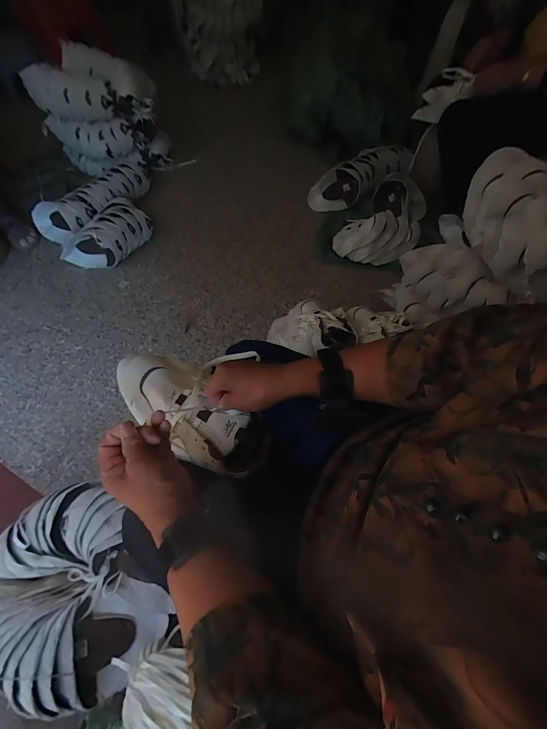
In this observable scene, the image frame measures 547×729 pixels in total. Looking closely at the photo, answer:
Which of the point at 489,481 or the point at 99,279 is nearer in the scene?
the point at 489,481

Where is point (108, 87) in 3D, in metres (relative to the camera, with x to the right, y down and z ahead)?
(-0.660, -1.111, 1.290)

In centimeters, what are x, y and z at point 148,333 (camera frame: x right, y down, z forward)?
(-41.3, -10.2, 105.9)

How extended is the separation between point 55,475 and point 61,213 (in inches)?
37.90

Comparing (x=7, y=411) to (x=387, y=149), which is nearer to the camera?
(x=7, y=411)

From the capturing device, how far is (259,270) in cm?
119.3

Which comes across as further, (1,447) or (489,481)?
(1,447)

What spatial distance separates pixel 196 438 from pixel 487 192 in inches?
28.62

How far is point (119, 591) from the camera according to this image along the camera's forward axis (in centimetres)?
63.9

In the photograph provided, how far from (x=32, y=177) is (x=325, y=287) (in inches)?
53.10

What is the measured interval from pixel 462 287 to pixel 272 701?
75.4cm

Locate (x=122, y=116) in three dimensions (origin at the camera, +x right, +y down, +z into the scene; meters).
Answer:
(-0.622, -1.025, 1.329)

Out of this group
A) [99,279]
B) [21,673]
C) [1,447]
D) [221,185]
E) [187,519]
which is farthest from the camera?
[221,185]

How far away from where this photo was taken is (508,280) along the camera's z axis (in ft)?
2.022

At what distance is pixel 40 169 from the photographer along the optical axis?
1.394 metres

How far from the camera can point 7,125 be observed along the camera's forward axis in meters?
1.356

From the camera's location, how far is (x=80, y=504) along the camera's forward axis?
66.7 cm

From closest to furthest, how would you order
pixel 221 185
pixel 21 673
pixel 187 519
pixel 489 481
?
pixel 489 481, pixel 187 519, pixel 21 673, pixel 221 185

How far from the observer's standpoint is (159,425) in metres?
0.378

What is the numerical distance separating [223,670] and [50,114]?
189.9 centimetres

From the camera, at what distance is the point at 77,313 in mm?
1090

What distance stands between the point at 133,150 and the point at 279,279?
93.4 cm

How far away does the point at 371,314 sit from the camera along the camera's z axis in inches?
32.28
